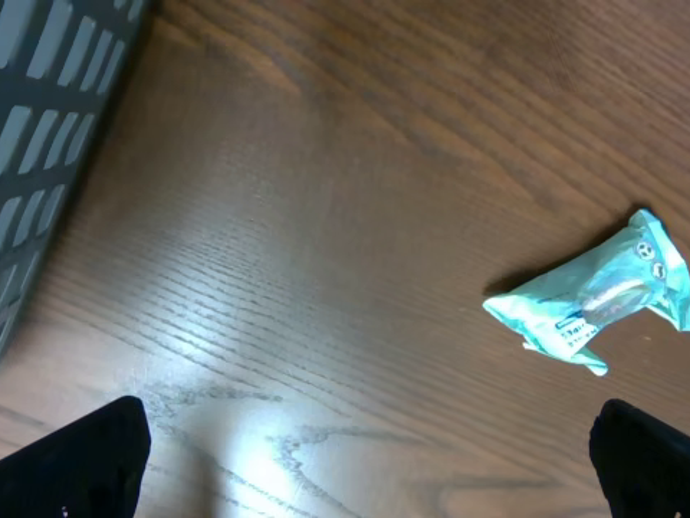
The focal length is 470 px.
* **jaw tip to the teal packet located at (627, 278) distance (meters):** 0.246
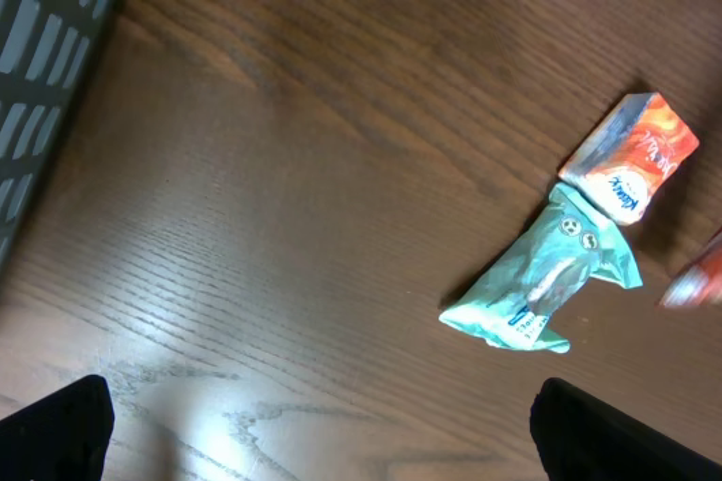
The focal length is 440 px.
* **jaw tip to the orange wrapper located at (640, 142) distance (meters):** 0.293
